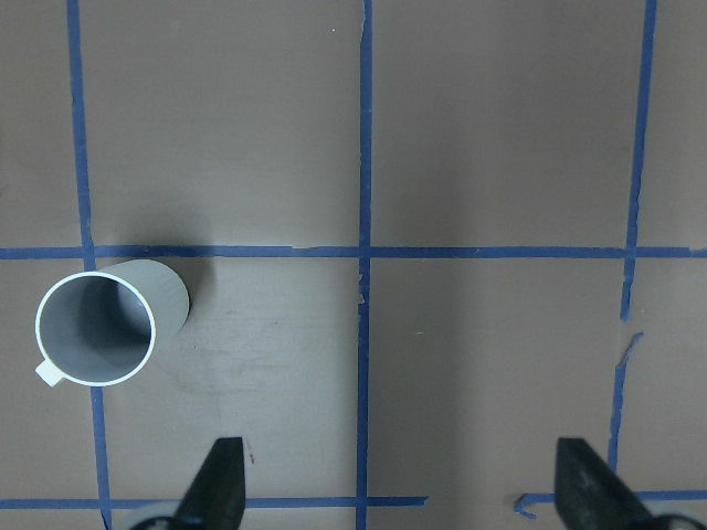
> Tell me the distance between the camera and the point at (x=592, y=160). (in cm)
Roughly 44.5 centimetres.
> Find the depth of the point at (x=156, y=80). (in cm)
Roughly 42.2 centimetres.
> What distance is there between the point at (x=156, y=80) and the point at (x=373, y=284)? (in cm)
Roughly 25.1 centimetres.
